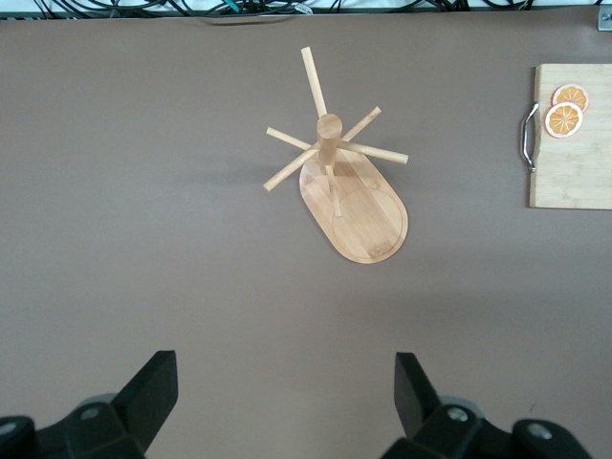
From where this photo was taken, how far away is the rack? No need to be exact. 63 centimeters or so.
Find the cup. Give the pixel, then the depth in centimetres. I can't see the cup here.
